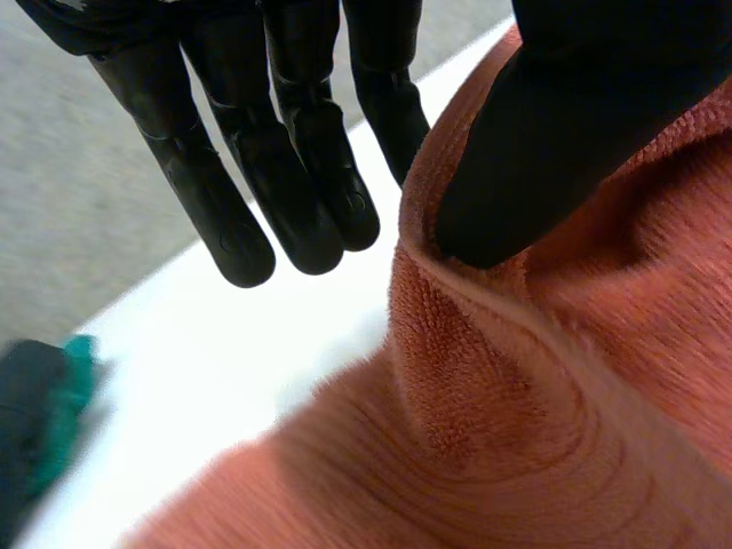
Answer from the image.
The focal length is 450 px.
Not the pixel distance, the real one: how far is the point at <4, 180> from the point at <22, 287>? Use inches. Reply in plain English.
It's about 4.8 inches.
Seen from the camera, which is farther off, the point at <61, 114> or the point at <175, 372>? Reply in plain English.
Looks like the point at <61, 114>.
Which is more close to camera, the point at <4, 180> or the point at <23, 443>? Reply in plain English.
Looks like the point at <23, 443>.
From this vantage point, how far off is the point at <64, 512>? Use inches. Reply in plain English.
I'd say 8.6 inches.
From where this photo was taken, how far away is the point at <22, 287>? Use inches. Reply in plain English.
Roughly 20.3 inches from the viewpoint.
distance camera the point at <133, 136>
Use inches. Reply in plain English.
The depth is 21.0 inches.
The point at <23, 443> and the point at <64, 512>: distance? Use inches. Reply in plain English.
~1.6 inches
